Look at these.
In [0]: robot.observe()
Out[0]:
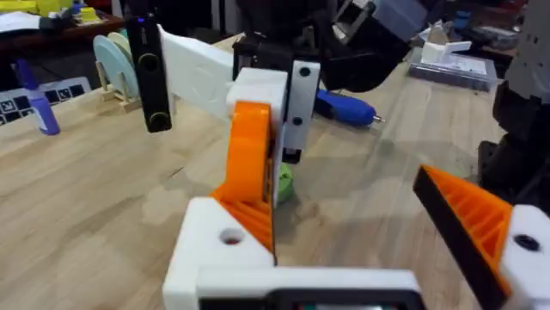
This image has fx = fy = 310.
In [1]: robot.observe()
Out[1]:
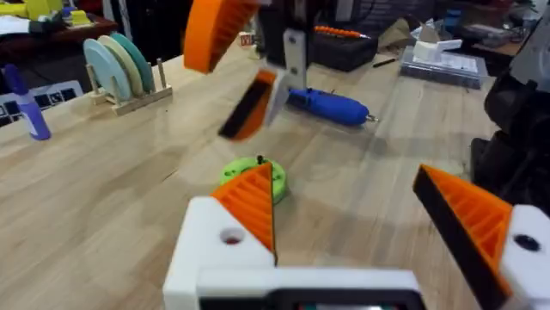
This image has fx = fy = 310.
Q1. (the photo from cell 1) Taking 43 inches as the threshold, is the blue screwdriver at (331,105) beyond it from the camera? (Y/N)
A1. N

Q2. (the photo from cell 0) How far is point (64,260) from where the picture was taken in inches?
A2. Looks like 12.5 inches.

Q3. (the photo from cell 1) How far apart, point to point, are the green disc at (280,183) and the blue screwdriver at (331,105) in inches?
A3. About 8.9 inches apart.

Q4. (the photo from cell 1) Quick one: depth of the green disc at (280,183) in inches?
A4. Roughly 15.9 inches from the viewpoint.

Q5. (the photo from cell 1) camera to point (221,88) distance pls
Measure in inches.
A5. Maybe 26.6 inches.

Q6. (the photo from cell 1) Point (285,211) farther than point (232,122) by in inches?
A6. 3.7 inches more distance.

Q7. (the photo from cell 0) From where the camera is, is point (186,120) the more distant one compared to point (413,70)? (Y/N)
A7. N

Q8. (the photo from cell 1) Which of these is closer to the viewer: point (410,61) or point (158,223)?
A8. It looks like point (158,223) is nearer.

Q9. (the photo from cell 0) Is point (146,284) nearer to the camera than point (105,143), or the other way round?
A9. I'd say point (146,284).

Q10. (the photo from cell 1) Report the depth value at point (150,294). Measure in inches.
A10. Somewhere near 11.7 inches.

